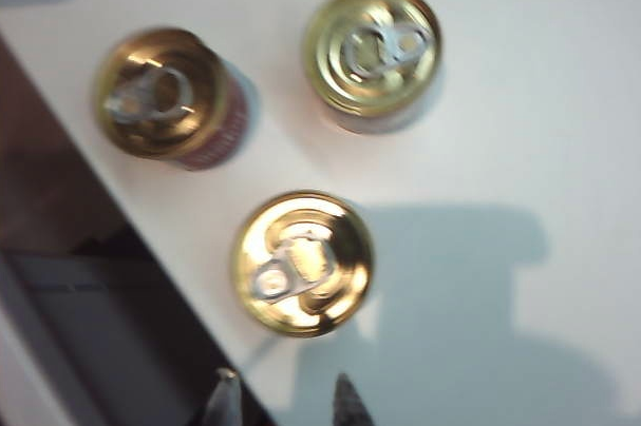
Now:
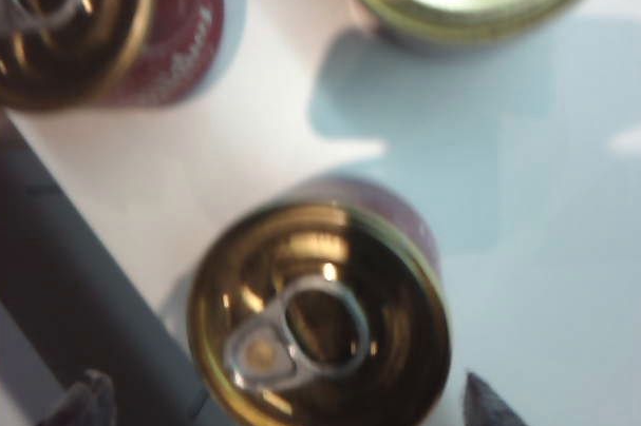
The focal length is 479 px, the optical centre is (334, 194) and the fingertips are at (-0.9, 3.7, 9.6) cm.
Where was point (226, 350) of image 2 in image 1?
[252, 282]
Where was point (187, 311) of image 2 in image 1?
[229, 260]
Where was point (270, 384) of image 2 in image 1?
[279, 298]
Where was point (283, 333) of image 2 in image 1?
[287, 266]
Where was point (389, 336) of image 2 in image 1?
[347, 263]
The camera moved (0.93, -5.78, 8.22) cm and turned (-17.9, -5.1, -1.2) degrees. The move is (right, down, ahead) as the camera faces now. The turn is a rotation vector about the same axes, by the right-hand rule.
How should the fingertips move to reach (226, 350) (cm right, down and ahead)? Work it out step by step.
In image 1: (252, 282)
Lens distortion: small
Without the rotation = (252, 282) rotated by (17.9, 5.1, 1.2) degrees = (296, 130)
Shift in y = 130 - 350 = -220 px
Pixels from centre = 130 - 194 = -64 px
Depth = (focal length * move down - pixels from centre * move ahead) / shift = (479 * (-5.78) - (-64) * 8.22) / (-220) = (-2768.62 - (-526.08)) / (-220) = -2242.54 / (-220) = 10.2 cm
Right of the camera = (x - centre x) * depth / focal length = (226 - 334) * 10.2 / 479 = -2.3 cm
Down from the camera = (y - centre y) * depth / focal length = (350 - 194) * 10.2 / 479 = 3.3 cm
From the fingertips = (right, down, depth) - fingertips = (-2.3, 3.3, 10.2) - (-0.9, 3.7, 9.6) = (-1.4, -0.4, 0.6) cm
Between the fingers? maybe
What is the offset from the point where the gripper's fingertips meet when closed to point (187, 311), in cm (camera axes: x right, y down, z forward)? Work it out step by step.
In image 1: (229, 260)
Lens distortion: small
Without the rotation = (229, 260) rotated by (17.9, 5.1, 1.2) degrees = (273, 107)
Shift in y = 107 - 311 = -204 px
Pixels from centre = 107 - 194 = -87 px
Depth = (focal length * move down - pixels from centre * move ahead) / shift = (479 * (-5.78) - (-87) * 8.22) / (-204) = (-2768.62 - (-715.14)) / (-204) = -2053.48 / (-204) = 10.1 cm
Right of the camera = (x - centre x) * depth / focal length = (187 - 334) * 10.1 / 479 = -3.1 cm
Down from the camera = (y - centre y) * depth / focal length = (311 - 194) * 10.1 / 479 = 2.5 cm
From the fingertips = (right, down, depth) - fingertips = (-3.1, 2.5, 10.1) - (-0.9, 3.7, 9.6) = (-2.2, -1.2, 0.5) cm
Between the fingers? maybe
